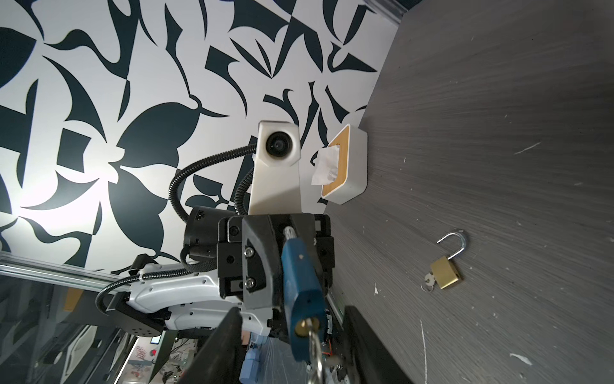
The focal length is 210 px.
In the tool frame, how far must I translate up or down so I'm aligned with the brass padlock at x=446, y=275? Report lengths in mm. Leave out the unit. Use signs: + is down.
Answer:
132
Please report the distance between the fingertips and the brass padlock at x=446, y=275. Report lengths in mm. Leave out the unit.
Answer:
286
